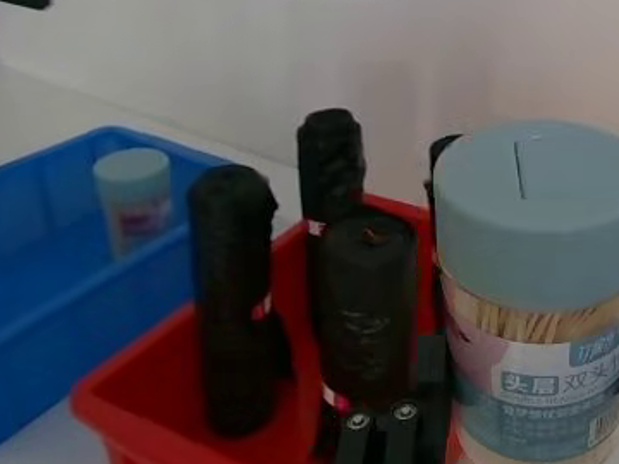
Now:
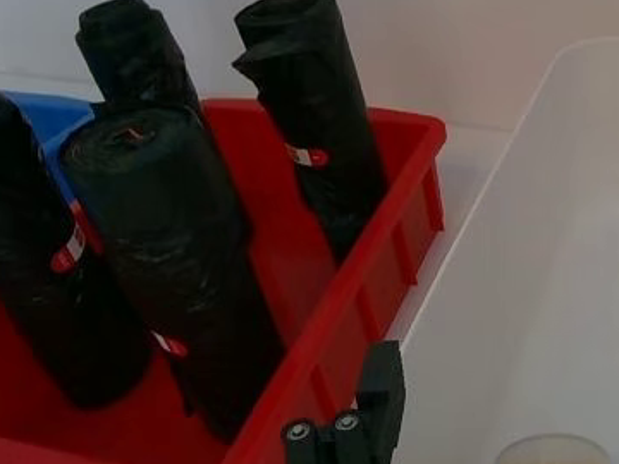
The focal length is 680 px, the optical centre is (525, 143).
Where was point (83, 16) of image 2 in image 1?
[305, 119]
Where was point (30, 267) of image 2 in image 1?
[236, 312]
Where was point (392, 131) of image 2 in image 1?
hidden
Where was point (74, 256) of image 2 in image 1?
[265, 310]
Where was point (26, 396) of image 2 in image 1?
[181, 415]
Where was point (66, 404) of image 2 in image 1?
[205, 430]
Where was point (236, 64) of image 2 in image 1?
[424, 185]
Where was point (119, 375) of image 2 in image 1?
[257, 415]
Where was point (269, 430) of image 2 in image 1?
out of view
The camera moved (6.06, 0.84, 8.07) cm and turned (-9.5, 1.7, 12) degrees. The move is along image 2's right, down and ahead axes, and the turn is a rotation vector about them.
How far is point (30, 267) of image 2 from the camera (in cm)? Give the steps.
In image 1: (236, 312)
Lens distortion: too large to triangulate
Depth by eye ~ 28.0 cm
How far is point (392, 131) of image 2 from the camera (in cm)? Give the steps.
In image 1: hidden, so can't triangulate
Depth by eye ~ 40.1 cm
